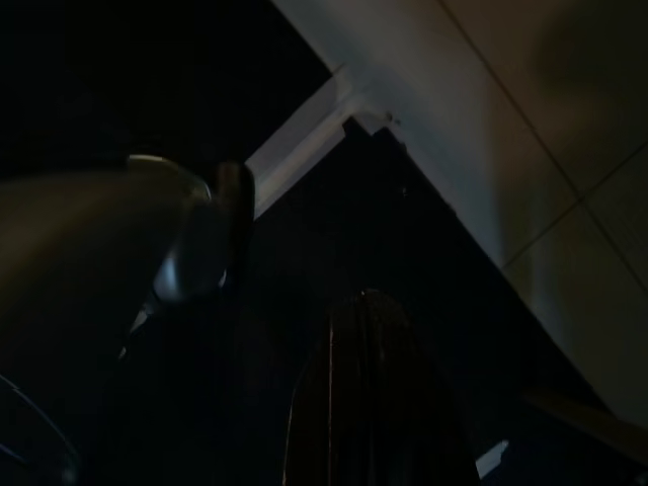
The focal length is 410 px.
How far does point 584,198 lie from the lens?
595 millimetres

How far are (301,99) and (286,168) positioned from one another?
9.8 centimetres

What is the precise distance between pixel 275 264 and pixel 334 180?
0.152 m

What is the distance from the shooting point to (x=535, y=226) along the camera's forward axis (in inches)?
23.90

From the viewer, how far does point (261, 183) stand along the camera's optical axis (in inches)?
23.21

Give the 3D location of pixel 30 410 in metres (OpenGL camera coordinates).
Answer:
(-0.077, -0.046, -0.108)

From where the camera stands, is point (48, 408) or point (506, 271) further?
point (506, 271)

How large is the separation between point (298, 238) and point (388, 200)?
0.144m

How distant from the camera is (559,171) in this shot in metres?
0.586

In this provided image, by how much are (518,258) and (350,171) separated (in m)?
0.295

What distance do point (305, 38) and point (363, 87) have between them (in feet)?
0.339

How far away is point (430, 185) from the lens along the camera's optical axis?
0.590 m

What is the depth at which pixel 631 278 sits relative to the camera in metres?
0.644

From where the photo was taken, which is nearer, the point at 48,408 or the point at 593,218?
the point at 48,408

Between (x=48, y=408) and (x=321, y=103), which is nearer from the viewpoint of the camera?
(x=48, y=408)

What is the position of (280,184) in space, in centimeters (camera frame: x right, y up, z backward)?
(-5.8, 7.9, -58.9)

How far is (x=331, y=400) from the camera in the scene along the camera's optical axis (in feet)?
0.232

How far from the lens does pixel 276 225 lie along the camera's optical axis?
1.957 ft

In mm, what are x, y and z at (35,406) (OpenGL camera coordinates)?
(-76, -45, -108)

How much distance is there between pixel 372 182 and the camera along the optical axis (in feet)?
1.937

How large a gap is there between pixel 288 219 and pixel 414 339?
20.33 inches
